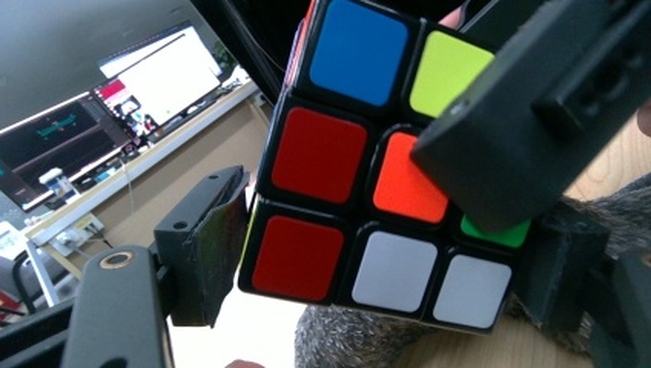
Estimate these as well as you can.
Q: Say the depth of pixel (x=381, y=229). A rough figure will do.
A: 8 cm
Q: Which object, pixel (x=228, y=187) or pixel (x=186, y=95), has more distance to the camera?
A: Pixel (x=186, y=95)
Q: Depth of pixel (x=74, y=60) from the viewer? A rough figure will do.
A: 202 cm
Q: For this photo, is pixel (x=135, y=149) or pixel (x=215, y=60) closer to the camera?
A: Pixel (x=135, y=149)
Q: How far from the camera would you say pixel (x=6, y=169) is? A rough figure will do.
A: 146 cm
